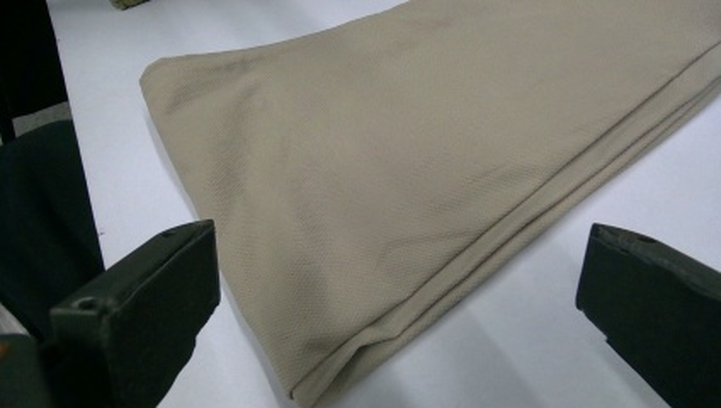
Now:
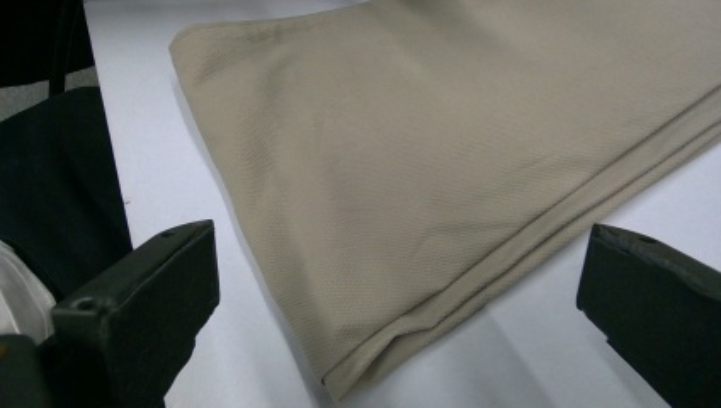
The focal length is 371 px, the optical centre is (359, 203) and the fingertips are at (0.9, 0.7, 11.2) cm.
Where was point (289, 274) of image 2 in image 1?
[258, 293]
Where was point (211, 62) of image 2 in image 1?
[180, 93]
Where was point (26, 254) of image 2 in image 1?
[2, 291]
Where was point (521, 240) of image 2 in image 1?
[479, 247]
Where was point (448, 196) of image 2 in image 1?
[408, 210]
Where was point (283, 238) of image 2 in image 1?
[252, 259]
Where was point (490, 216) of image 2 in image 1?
[449, 226]
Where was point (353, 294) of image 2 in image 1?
[319, 309]
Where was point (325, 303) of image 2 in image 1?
[292, 319]
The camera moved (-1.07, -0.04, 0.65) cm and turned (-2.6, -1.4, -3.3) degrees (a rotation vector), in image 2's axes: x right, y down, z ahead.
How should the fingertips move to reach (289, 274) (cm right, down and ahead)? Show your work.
Same point in image 1: (258, 293)
Lens distortion: small
With the camera's turn undone = (258, 293) rotated by (2.6, 1.4, 3.3) degrees = (264, 269)
Shift in x = 264 - 289 = -25 px
Pixels from centre = 264 - 359 = -95 px
Depth = (focal length * move right - pixels from centre * move ahead) / shift = (371 * (-1.07) - (-95) * 0.65) / (-25) = (-396.97 - (-61.75)) / (-25) = -335.22 / (-25) = 13.4 cm
Right of the camera = (x - centre x) * depth / focal length = (289 - 359) * 13.4 / 371 = -2.5 cm
Down from the camera = (y - centre y) * depth / focal length = (274 - 203) * 13.4 / 371 = 2.6 cm
From the fingertips = (right, down, depth) - fingertips = (-2.5, 2.6, 13.4) - (0.9, 0.7, 11.2) = (-3.4, 1.9, 2.2) cm
If I closed now, would that point be between the fingertips? no
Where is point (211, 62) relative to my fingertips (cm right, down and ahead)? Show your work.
Same point in image 1: (180, 93)
Lens distortion: small
With the camera's turn undone = (180, 93) rotated by (2.6, 1.4, 3.3) degrees = (196, 66)
Shift in x = 196 - 211 = -15 px
Pixels from centre = 196 - 359 = -163 px
Depth = (focal length * move right - pixels from centre * move ahead) / shift = (371 * (-1.07) - (-163) * 0.65) / (-15) = (-396.97 - (-105.95)) / (-15) = -291.02 / (-15) = 19.4 cm
Right of the camera = (x - centre x) * depth / focal length = (211 - 359) * 19.4 / 371 = -7.7 cm
Down from the camera = (y - centre y) * depth / focal length = (62 - 203) * 19.4 / 371 = -7.4 cm
From the fingertips = (right, down, depth) - fingertips = (-7.7, -7.4, 19.4) - (0.9, 0.7, 11.2) = (-8.6, -8.1, 8.2) cm
If I closed now, would that point be between the fingertips? no
